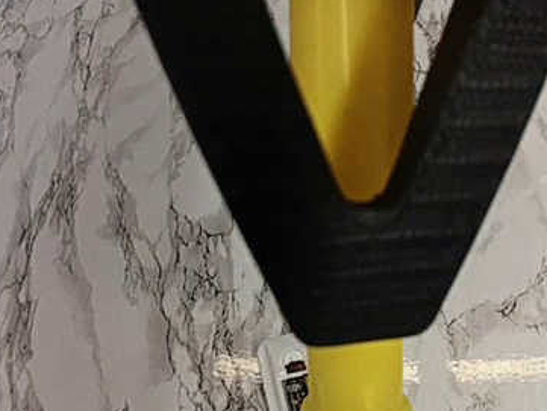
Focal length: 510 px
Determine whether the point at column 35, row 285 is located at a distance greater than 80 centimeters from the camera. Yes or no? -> No
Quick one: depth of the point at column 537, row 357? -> Roughly 26.6 centimeters
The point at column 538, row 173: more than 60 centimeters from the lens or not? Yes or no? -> No
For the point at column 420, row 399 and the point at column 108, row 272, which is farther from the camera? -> The point at column 108, row 272
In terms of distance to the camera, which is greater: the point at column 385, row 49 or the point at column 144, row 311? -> The point at column 144, row 311
